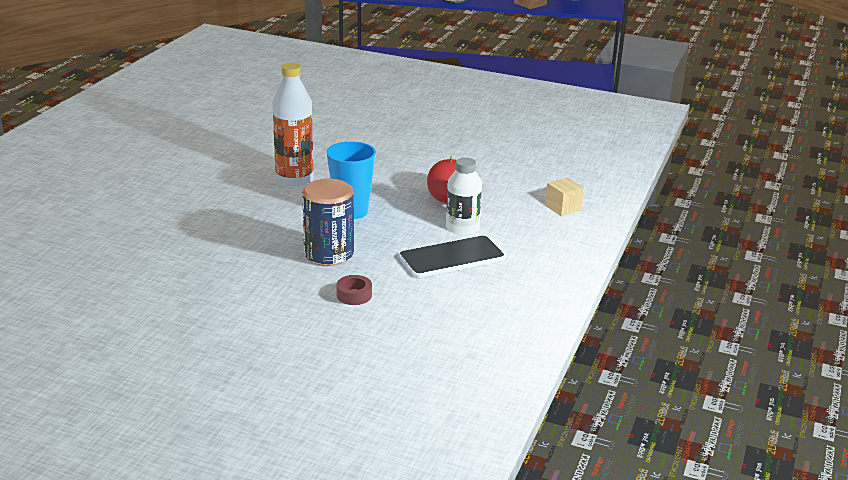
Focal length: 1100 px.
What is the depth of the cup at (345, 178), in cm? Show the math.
True span: about 6.3 cm
Opposite edges: (330, 176), (371, 182)
Span in pixels = sqrt((371 - 330)^2 + (182 - 176)^2) = 41 px
Depth = focal length * true span / span in pixels = 1100 * 6.3 / 41 = 169.0 cm
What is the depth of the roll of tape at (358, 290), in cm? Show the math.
True span: about 4.7 cm
Opposite edges: (337, 290), (371, 290)
Span in pixels = 371 - 337 = 34 px
Depth = focal length * true span / span in pixels = 1100 * 4.7 / 34 = 152.1 cm
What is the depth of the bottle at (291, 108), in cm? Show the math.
True span: about 20.5 cm
Opposite edges: (290, 63), (294, 185)
Span in pixels = sqrt((294 - 290)^2 + (185 - 63)^2) = 122 px
Depth = focal length * true span / span in pixels = 1100 * 20.5 / 122 = 184.8 cm
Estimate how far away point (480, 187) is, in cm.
168.0
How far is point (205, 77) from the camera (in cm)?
223.9
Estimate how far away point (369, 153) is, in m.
1.731
